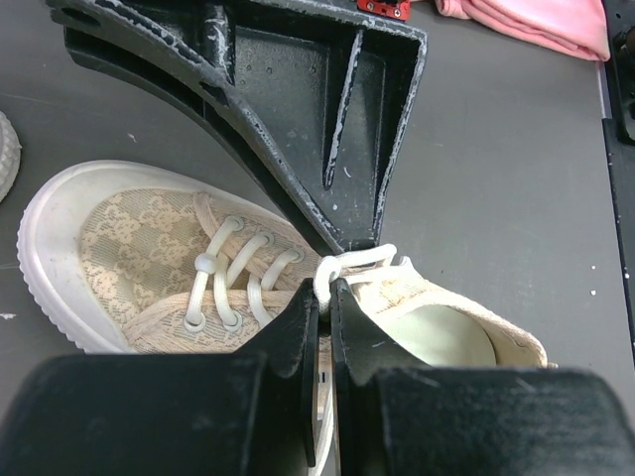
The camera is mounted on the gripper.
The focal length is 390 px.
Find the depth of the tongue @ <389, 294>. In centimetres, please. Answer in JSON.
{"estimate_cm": 16.5}

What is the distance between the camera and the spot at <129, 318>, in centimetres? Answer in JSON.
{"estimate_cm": 15.7}

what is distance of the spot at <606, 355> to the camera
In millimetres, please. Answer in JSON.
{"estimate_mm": 281}

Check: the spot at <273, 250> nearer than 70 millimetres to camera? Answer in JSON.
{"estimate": false}

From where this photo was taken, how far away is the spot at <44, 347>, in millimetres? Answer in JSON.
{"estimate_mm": 186}

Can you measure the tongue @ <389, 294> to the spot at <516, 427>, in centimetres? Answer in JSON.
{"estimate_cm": 13.5}

